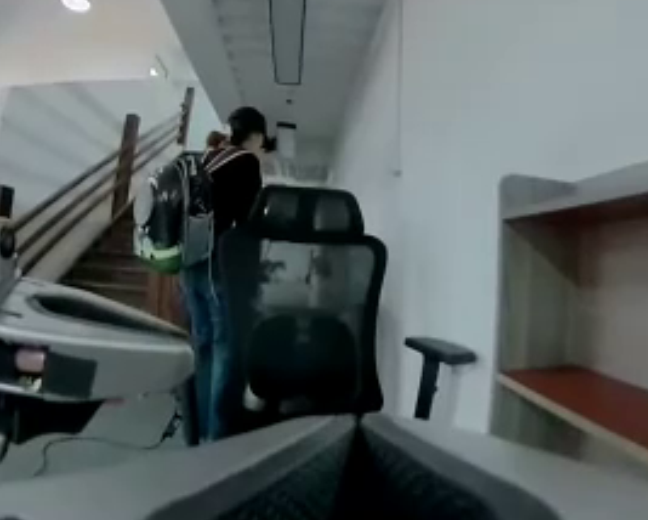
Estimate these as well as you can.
Need depth of the spot at (275,283) from the camera. 111 cm
Which of these two is further from the camera: the spot at (287,268), the spot at (88,224)? the spot at (88,224)
Let me know the depth of the spot at (433,232). 106 cm
Let me know whether the spot at (472,326) is farther from the camera than 110 cm. no
From the camera's point of view, is the spot at (530,321) more than 30 cm away? yes
How far off is the spot at (37,108) from the spot at (472,326)? 378 cm
What's the camera depth reading for the spot at (37,108)? 271 cm
